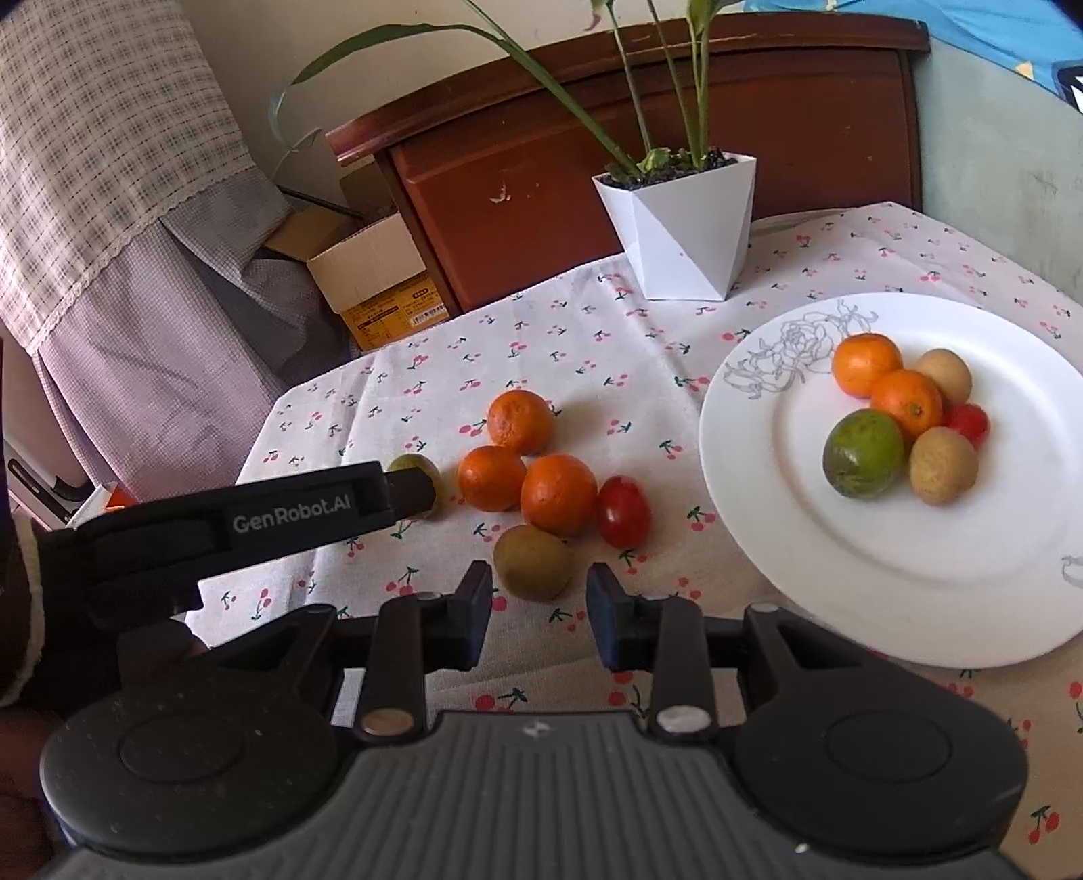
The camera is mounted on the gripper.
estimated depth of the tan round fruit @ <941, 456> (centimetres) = 12.7
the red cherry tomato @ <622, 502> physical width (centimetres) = 1.9
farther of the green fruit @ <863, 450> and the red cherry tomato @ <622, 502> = red cherry tomato
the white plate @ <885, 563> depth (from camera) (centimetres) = 13.2
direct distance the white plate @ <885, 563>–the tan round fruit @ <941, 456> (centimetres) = 4.1
